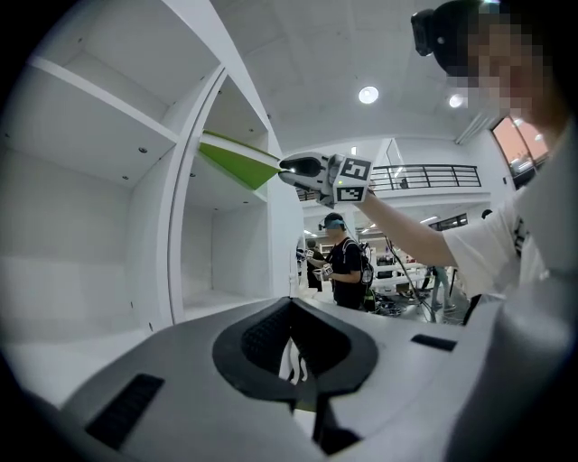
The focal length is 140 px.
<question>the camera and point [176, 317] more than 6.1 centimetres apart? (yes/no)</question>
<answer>yes</answer>
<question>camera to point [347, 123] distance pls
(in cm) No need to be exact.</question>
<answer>348 centimetres</answer>
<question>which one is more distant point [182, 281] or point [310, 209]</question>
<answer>point [310, 209]</answer>
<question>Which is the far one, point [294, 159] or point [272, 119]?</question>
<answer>point [272, 119]</answer>
